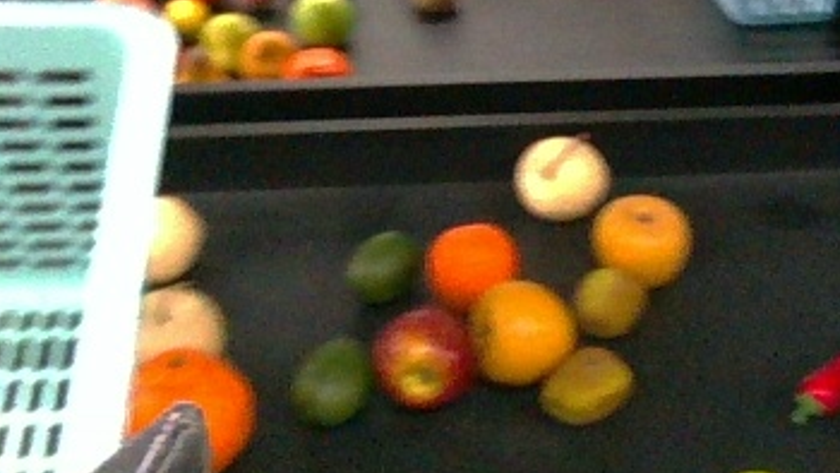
[request] Can you tell whether the orange at 524,330 is broader than 0.03 m? Answer in JSON.
[reply] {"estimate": true}
[request] Where along the depth axis is the orange at 524,330, counting from the camera? I need it in meters. Answer in JSON.
[reply] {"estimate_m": 0.752}
[request] Camera distance of the red chilli? I need it in meters. Answer in JSON.
[reply] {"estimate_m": 0.755}
